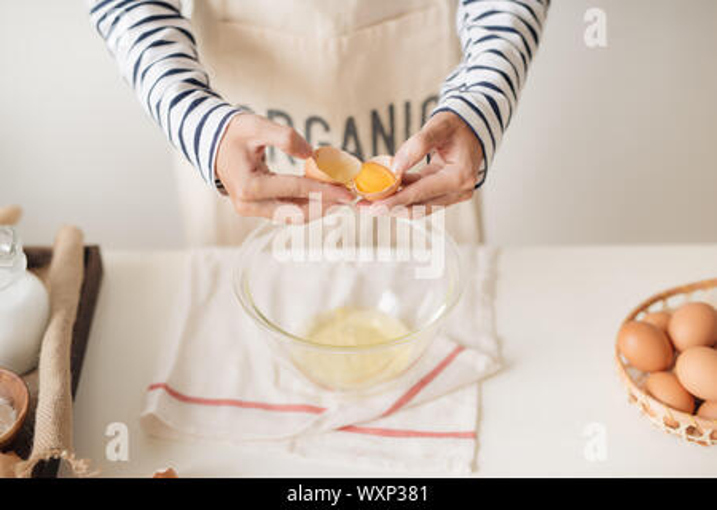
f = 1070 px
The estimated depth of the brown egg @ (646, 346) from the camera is 949 millimeters.
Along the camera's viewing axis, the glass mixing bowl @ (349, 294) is 1070 millimeters out.
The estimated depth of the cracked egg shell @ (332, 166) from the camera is 969 millimeters.
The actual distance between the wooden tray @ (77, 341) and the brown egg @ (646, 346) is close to 524 millimeters.
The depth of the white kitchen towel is 976 millimeters.
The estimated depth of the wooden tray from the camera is 1006 millimeters.
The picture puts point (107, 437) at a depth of 967 millimeters.
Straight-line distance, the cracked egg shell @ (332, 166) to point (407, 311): 175 millimeters.
